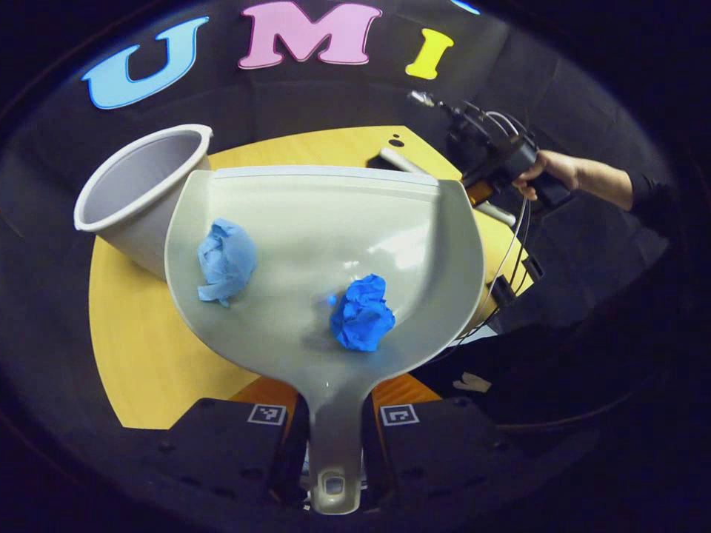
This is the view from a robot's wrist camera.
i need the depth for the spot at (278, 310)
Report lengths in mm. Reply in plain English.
It's roughly 139 mm from the lens.
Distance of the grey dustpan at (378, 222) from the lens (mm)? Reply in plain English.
About 158 mm.
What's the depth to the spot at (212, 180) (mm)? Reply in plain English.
The spot at (212, 180) sits about 132 mm away.
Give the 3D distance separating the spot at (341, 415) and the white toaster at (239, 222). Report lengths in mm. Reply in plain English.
There isn't a white toaster in this view.
